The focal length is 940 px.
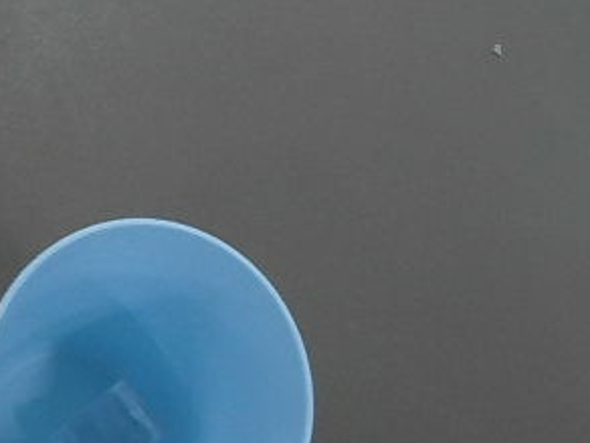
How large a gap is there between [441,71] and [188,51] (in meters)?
0.112

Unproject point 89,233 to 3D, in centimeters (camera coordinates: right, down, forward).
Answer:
(-4.5, 0.3, 20.5)

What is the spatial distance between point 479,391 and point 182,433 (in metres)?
0.127

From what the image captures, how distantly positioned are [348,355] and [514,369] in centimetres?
6.8

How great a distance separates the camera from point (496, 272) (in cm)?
37.0

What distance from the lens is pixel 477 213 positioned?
37.6cm

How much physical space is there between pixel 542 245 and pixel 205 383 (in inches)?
7.16

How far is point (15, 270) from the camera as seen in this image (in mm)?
282

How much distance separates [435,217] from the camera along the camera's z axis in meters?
0.366

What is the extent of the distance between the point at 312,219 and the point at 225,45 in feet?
0.238

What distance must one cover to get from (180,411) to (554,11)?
273 mm

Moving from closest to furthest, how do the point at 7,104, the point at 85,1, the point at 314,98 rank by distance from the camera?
the point at 7,104 → the point at 85,1 → the point at 314,98

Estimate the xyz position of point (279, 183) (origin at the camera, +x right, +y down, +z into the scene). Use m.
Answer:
(-0.005, -0.014, 0.339)

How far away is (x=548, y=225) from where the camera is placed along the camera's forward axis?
1.283ft

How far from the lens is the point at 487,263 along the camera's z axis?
1.212 ft

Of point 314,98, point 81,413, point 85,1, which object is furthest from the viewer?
point 314,98

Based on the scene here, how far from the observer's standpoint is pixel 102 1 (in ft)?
1.081

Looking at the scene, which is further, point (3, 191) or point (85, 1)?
point (85, 1)

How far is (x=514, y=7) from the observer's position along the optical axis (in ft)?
1.406

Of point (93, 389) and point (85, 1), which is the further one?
point (85, 1)

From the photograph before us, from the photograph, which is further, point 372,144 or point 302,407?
point 372,144

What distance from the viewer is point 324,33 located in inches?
14.67

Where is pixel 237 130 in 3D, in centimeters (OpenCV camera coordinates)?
(-2.1, -3.3, 33.8)
